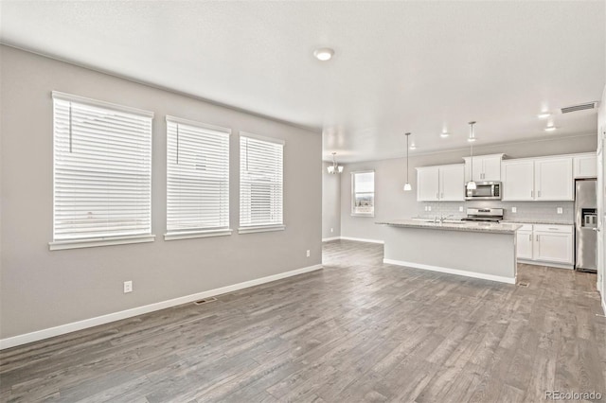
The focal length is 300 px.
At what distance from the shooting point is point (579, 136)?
610 cm

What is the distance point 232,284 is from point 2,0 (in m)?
3.67

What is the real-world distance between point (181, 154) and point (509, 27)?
363 cm

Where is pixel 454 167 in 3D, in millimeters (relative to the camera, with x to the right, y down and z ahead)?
(3800, -846, 7445)

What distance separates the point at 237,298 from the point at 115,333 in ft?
4.80

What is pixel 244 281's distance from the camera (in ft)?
15.0

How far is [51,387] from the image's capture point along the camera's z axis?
2137 millimetres

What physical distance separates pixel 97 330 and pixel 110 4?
298 cm

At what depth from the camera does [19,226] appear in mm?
2709

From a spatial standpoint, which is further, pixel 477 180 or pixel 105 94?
pixel 477 180

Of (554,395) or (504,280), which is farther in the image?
(504,280)

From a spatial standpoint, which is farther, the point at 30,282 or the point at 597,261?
the point at 597,261

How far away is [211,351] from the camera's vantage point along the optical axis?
264cm

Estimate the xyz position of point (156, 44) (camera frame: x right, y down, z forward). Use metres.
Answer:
(-1.30, -1.40, 2.64)

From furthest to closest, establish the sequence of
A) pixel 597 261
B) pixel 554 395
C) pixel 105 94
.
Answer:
pixel 597 261 → pixel 105 94 → pixel 554 395

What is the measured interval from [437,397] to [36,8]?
3979 millimetres

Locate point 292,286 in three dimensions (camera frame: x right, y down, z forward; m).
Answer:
(-0.17, 1.33, 4.65)

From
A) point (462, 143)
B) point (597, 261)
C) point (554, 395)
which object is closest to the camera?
point (554, 395)

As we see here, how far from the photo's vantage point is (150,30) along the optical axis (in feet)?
7.93

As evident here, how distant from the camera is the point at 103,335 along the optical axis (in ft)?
9.63

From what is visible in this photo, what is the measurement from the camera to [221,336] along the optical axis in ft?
9.65

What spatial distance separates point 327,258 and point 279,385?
189 inches

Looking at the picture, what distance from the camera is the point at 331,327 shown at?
3.14 meters
